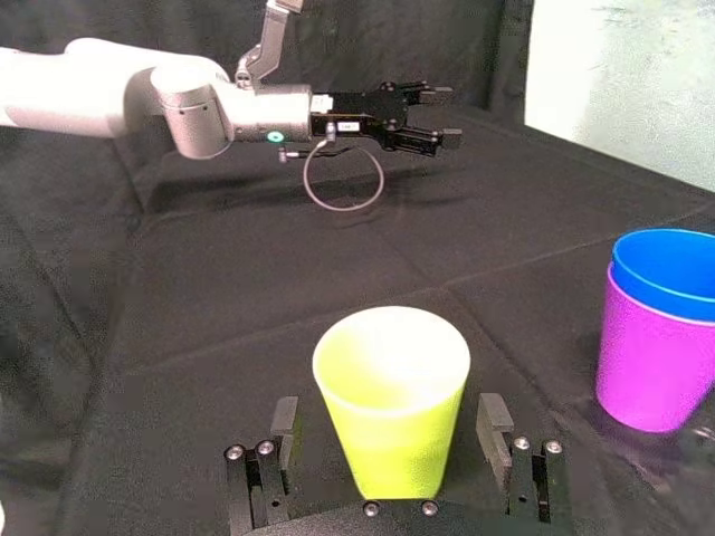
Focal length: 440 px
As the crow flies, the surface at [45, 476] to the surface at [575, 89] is 61.0 inches.
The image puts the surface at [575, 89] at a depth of 38.1 inches.
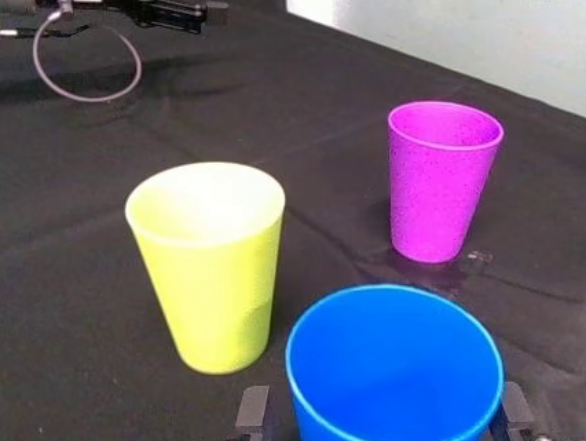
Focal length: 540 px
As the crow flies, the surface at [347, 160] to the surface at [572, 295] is 7.9 inches.
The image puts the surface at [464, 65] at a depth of 36.2 inches.
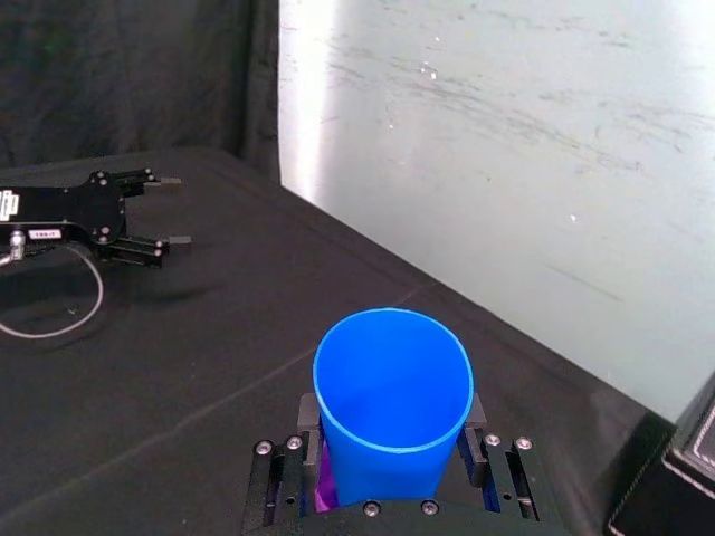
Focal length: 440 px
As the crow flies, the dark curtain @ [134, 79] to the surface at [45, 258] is 15.6 inches.
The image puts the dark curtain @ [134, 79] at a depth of 28.8 inches.
